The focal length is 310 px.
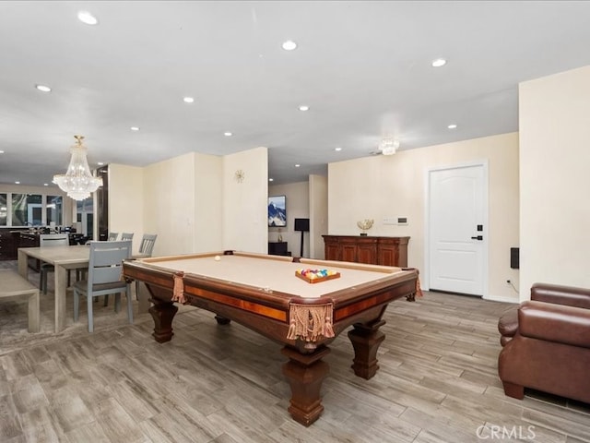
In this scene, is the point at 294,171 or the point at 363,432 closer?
the point at 363,432

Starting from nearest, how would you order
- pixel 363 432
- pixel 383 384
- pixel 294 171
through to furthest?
pixel 363 432, pixel 383 384, pixel 294 171

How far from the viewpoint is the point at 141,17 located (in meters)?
1.93

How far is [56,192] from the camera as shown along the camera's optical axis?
10773mm

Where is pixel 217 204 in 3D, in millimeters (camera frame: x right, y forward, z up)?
(-1562, 6121, 342)

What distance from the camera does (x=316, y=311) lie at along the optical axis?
58.2 inches

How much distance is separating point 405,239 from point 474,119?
2168 millimetres

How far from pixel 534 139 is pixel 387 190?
9.97ft

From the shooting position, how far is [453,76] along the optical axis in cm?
276

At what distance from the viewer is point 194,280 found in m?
2.13

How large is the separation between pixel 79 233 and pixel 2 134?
217 inches

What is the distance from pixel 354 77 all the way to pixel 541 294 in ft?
7.91

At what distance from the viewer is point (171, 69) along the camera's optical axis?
262 cm

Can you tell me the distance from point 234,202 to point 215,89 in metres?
3.12

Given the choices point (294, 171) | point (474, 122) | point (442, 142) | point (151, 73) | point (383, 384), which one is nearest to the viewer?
point (383, 384)

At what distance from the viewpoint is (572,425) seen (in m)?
1.80

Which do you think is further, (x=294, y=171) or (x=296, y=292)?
(x=294, y=171)

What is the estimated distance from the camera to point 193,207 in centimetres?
577

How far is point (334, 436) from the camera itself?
1703mm

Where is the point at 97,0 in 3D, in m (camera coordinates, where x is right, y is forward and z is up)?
(-1.15, 1.78, 1.29)

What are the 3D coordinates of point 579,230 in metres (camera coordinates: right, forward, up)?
(2.40, 2.58, -0.07)

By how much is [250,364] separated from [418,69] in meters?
2.89
